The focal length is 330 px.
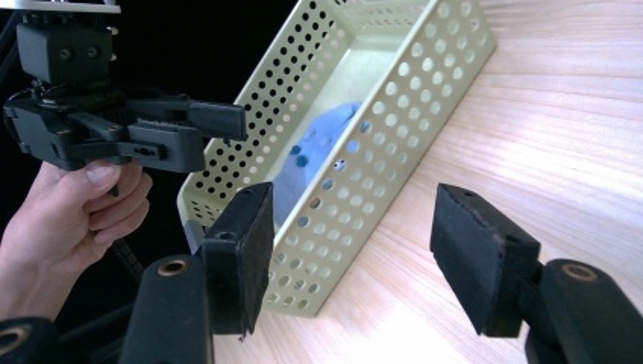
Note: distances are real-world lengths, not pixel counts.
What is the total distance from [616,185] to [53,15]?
0.334 metres

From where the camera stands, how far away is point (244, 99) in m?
0.367

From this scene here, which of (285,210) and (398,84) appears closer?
(398,84)

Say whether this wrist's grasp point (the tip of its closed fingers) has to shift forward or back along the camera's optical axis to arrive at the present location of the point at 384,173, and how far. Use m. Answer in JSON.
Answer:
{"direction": "forward", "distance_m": 0.130}

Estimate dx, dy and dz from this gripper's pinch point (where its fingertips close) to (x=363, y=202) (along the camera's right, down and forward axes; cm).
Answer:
(2.2, 0.9, 13.0)

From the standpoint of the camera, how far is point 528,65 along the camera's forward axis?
0.755 feet

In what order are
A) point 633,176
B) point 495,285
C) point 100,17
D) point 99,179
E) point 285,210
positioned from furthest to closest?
point 285,210 → point 100,17 → point 99,179 → point 633,176 → point 495,285

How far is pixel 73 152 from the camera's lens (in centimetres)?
16.8

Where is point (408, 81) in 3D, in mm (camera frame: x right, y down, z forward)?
(58, -67, 219)

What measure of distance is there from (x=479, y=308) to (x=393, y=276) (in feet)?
0.546

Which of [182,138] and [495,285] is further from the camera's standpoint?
[182,138]

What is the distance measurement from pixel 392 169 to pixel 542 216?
9.8 cm

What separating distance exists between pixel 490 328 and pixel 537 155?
16.8 cm

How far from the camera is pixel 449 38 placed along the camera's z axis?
0.224m

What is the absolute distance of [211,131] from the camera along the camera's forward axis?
23.1cm

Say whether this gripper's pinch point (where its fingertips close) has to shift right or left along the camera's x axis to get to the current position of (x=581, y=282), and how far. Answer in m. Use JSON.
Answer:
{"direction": "right", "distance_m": 0.039}

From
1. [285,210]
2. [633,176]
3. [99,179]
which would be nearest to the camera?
[633,176]

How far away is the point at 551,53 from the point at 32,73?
33.4cm

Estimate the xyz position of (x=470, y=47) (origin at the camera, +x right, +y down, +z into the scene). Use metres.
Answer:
(0.109, -0.098, 0.239)

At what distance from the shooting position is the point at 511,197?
0.202 meters

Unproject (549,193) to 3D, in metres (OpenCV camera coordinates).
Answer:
(0.131, 0.007, 0.188)

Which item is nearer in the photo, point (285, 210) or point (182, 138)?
point (182, 138)

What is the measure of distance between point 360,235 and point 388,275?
36 mm

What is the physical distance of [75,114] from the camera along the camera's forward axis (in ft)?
0.637

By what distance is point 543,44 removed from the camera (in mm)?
229

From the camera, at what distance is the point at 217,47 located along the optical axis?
73.3cm

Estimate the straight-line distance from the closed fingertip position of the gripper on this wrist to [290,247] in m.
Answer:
0.119
